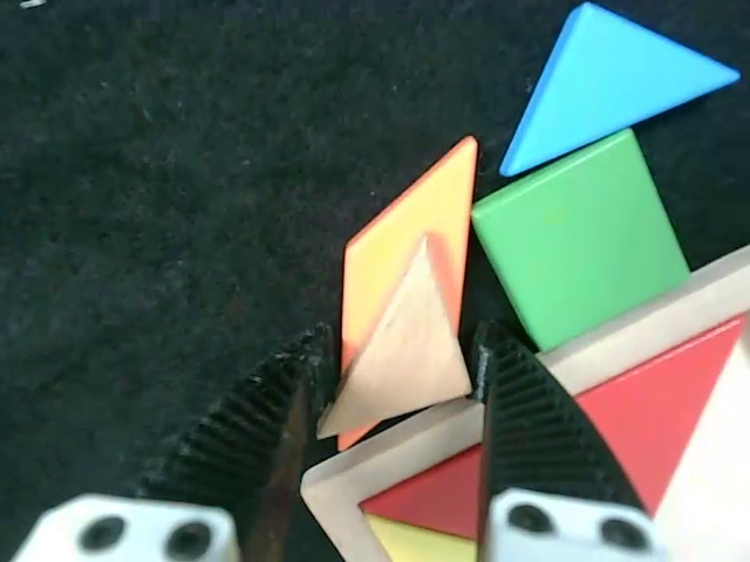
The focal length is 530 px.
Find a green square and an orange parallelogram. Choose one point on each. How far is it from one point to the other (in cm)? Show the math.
Green square: pixel (580, 240), depth ≈ 11.1 cm
Orange parallelogram: pixel (410, 216), depth ≈ 10.9 cm
Gap across the image ≈ 3.6 cm
Depth gap = 11.1 - 10.9 = 0.2 cm
Straight-line distance = √(gap across the image² + depth gap²) = √(3.6² + 0.2²) = 3.6 cm
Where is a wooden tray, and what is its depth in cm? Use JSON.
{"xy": [353, 470], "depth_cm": 12.8}
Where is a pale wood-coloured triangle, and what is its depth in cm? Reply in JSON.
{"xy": [404, 353], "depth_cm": 11.1}
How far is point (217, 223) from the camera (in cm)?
12.3
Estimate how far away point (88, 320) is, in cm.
12.7
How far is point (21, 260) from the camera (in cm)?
12.3
